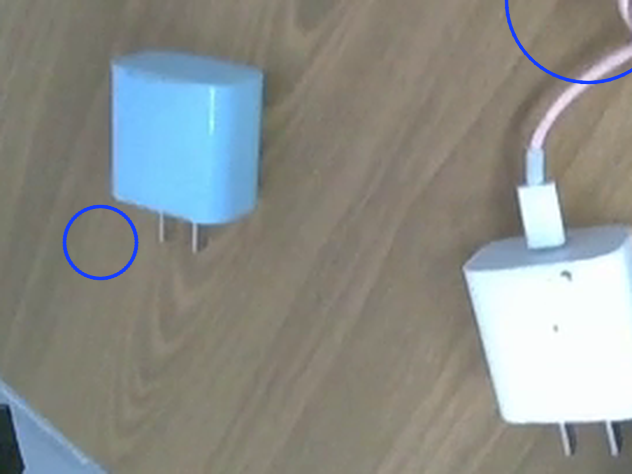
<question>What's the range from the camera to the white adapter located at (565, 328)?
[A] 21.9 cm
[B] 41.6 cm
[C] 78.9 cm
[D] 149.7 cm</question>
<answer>[A]</answer>
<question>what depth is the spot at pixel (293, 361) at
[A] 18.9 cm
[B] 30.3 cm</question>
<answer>[B]</answer>
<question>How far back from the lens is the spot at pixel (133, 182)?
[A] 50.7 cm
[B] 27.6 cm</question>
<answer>[B]</answer>
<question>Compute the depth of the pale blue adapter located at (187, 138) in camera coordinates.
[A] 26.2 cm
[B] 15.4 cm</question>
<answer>[A]</answer>
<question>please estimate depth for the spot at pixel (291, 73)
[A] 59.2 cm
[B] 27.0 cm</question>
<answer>[B]</answer>
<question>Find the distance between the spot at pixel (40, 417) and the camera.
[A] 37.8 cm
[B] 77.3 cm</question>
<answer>[A]</answer>
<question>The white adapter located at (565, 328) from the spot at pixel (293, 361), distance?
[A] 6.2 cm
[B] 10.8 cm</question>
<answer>[B]</answer>
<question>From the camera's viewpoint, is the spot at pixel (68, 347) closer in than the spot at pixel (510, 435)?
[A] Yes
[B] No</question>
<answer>[B]</answer>
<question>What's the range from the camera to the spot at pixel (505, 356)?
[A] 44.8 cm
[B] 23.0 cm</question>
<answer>[B]</answer>
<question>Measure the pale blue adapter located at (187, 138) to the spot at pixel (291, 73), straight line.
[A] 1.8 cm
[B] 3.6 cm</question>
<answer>[B]</answer>
